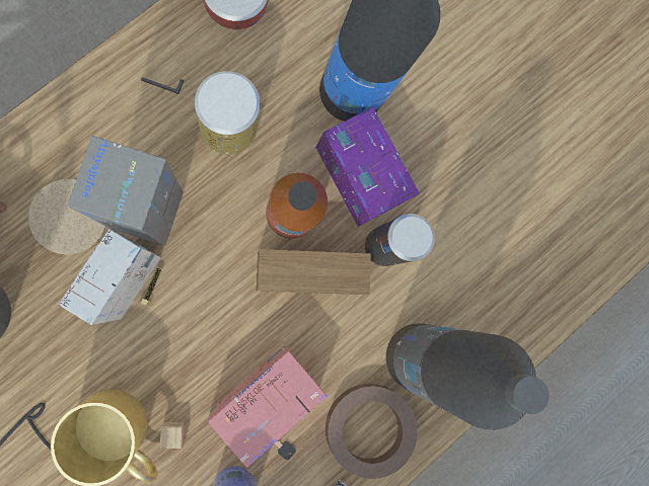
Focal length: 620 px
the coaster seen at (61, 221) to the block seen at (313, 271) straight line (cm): 32.4
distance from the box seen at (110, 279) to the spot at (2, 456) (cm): 30.8
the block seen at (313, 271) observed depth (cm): 74.4
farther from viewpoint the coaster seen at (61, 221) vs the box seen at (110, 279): coaster
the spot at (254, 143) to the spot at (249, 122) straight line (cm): 10.9
